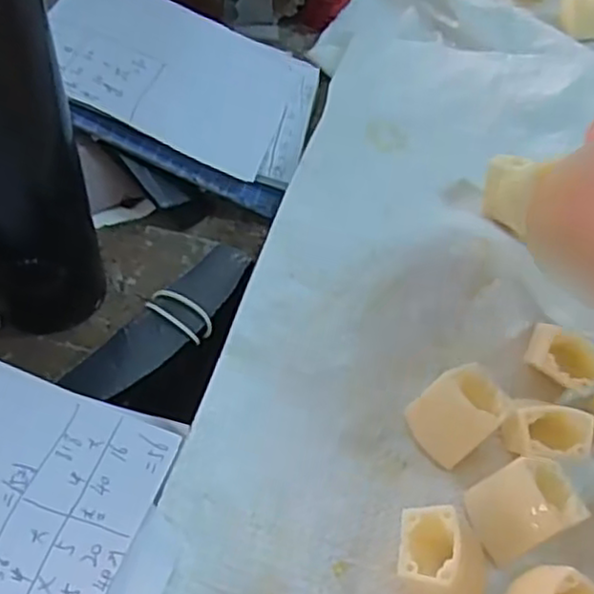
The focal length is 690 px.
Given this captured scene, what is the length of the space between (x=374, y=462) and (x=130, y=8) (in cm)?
35.9

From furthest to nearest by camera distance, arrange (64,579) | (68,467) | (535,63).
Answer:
(535,63)
(68,467)
(64,579)

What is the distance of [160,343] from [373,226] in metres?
0.142

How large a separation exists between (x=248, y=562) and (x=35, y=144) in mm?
213

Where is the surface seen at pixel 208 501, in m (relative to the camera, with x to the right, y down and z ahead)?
(-0.042, 0.097, 0.319)

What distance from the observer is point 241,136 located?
46.6cm

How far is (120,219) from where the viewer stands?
44.5 centimetres

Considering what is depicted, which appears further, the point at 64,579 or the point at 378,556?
the point at 378,556

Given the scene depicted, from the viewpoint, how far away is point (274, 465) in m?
0.337

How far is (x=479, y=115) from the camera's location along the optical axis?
51.7cm

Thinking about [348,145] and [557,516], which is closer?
[557,516]

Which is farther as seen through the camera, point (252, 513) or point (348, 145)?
point (348, 145)

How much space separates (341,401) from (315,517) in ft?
0.210

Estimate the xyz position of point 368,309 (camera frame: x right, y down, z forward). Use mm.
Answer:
(40, 7, 387)

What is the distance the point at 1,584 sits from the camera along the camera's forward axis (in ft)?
0.907

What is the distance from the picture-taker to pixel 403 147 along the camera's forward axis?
19.09 inches

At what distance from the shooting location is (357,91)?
511 millimetres

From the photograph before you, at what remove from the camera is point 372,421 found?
1.188 ft

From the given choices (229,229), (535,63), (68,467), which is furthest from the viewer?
(535,63)

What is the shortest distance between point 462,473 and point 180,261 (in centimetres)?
20.9

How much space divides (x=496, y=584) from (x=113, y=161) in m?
0.332

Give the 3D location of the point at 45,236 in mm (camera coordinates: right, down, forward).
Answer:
(-125, -30, 339)

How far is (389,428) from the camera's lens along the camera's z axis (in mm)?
363
